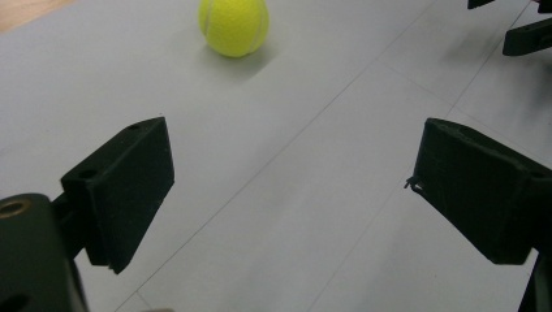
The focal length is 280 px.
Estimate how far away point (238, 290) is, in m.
0.187
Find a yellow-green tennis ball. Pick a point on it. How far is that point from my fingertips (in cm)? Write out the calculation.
Where the fingertips would meet: at (288, 143), depth ≈ 10.8 cm
Yellow-green tennis ball: at (232, 18), depth ≈ 24.3 cm
Forward = object depth - fingertip depth = 24.3 - 10.8 = 13.5 cm
Right of the fingertips ≈ -4.2 cm
Down from the fingertips ≈ -11.4 cm
Distance = √(forward² + right² + down²) = √(13.5² + (-4.2)² + (-11.4)²) = 18.2 cm
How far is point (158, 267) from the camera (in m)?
0.190
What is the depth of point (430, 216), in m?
0.225
